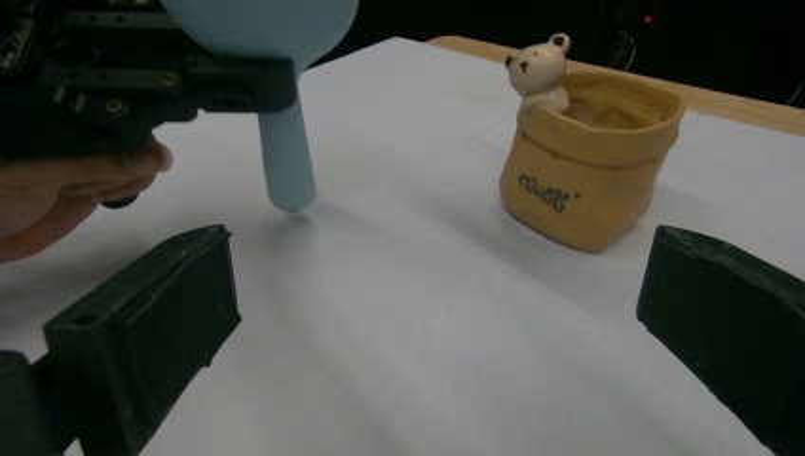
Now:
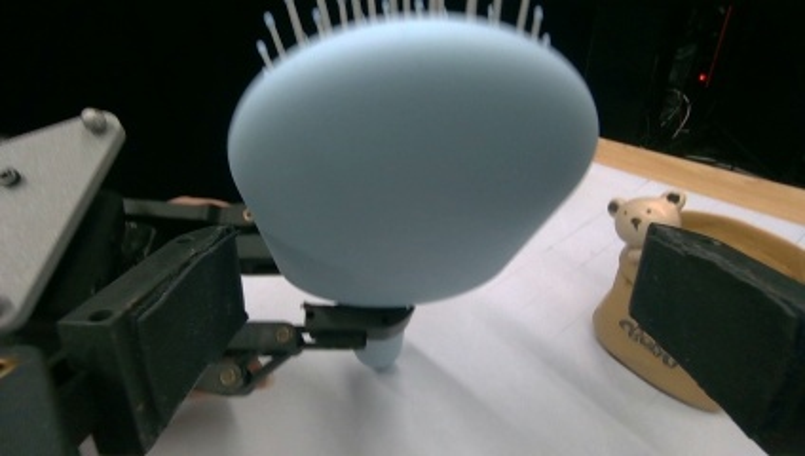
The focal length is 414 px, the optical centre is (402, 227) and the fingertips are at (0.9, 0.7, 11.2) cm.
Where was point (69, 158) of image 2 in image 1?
out of view
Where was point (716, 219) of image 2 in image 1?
[606, 77]
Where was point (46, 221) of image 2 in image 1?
out of view
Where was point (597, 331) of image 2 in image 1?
[502, 198]
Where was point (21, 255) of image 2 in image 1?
out of view
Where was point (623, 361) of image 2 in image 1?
[523, 220]
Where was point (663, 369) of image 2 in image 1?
[553, 215]
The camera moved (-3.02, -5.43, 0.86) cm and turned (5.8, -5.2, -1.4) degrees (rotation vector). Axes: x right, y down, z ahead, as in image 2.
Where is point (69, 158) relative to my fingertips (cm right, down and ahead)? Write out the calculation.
Same point in image 1: out of view, so can't triangulate
Depth: about 11.0 cm
Right of the camera = (x - centre x) * depth / focal length = (69 - 402) * 11.0 / 414 = -8.8 cm
Down from the camera = (y - centre y) * depth / focal length = (158 - 227) * 11.0 / 414 = -1.8 cm
From the fingertips = (right, down, depth) - fingertips = (-8.8, -1.8, 11.0) - (0.9, 0.7, 11.2) = (-9.7, -2.5, -0.2) cm
Between the fingers? no
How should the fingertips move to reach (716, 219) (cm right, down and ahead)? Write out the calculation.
Same point in image 1: (606, 77)
Lens distortion: small
Without the rotation = (606, 77) rotated by (-5.8, 5.2, 1.4) degrees = (651, 122)
Shift in y = 122 - 219 = -97 px
Pixels from centre = 122 - 227 = -105 px
Depth = (focal length * move down - pixels from centre * move ahead) / shift = (414 * (-5.43) - (-105) * 0.86) / (-97) = (-2248.02 - (-90.3)) / (-97) = -2157.72 / (-97) = 22.2 cm
Right of the camera: about 17.0 cm
Down from the camera: about -0.4 cm
From the fingertips = (right, down, depth) - fingertips = (17.0, -0.4, 22.2) - (0.9, 0.7, 11.2) = (16.1, -1.1, 11.0) cm
Between the fingers? no
